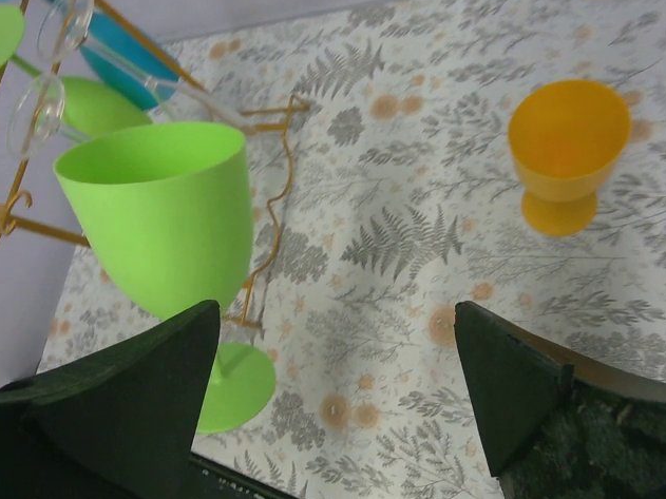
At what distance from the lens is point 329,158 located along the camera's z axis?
60.1 cm

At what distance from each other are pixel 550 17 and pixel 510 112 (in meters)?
0.134

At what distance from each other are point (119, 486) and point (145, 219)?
0.110m

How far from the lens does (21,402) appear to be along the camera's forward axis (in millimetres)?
57

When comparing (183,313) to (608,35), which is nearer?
(183,313)

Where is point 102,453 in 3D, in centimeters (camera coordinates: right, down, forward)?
(-4.2, 3.8, 7.5)

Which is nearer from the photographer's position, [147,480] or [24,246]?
[147,480]

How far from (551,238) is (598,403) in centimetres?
43.0

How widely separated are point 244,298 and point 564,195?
433mm

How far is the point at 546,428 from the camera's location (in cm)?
8.1

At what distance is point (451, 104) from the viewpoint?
1.771 feet

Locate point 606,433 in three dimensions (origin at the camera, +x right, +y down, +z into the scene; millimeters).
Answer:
(43, 29, 63)

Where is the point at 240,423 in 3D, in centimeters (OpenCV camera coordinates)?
(-5.7, 10.8, 25.4)

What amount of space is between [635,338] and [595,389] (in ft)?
1.356

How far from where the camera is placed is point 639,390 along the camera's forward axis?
0.065 metres

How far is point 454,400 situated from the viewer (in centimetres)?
44.6

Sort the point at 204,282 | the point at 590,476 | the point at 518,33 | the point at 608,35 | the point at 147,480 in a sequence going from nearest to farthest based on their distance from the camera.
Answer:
the point at 590,476, the point at 147,480, the point at 204,282, the point at 608,35, the point at 518,33

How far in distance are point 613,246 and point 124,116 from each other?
1.805 ft

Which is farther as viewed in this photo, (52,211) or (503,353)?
(52,211)

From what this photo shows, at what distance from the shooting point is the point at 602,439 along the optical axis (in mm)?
64

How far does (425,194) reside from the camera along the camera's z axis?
20.59 inches

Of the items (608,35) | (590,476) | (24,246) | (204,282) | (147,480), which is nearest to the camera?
(590,476)

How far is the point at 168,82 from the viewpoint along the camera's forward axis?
416mm
